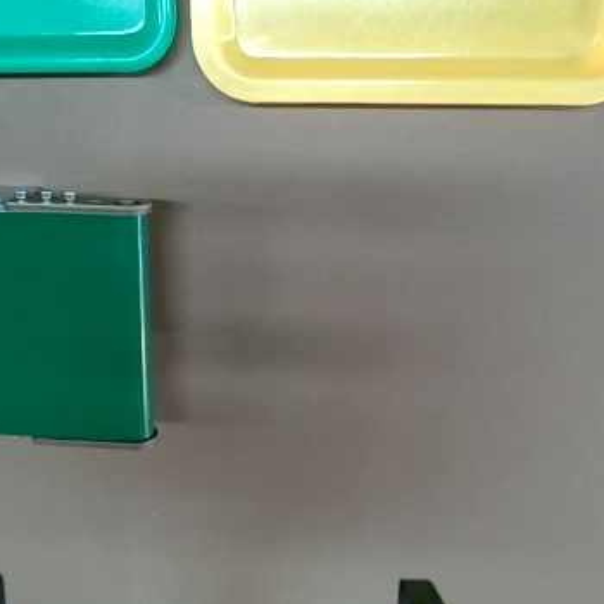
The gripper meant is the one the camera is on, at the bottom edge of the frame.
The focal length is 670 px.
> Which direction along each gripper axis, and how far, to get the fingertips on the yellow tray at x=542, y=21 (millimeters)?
Right by 186 mm, then up by 229 mm, then forward by 256 mm.
